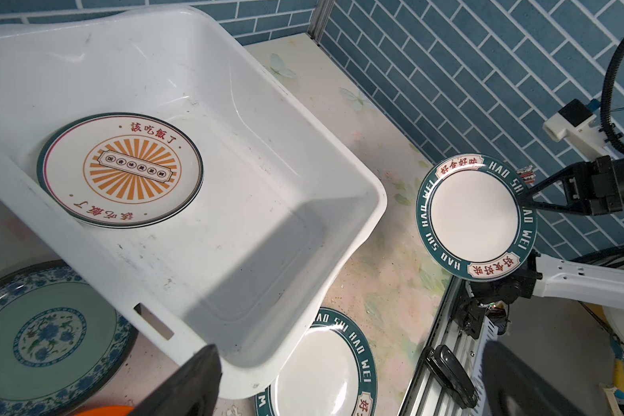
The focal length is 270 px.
<question>What's the sideways direction that gets the gripper in line with the sunburst plate near (120,167)?</question>
<answer>left</answer>
<question>If the goal is clearance from the teal patterned plate near (41,336), is the correct sideways move for the gripper right or left?</question>
<answer>right</answer>
<question>With the teal patterned plate near (41,336) as the reference, is the sunburst plate near (120,167) down or up on screen?</question>
<answer>up</answer>
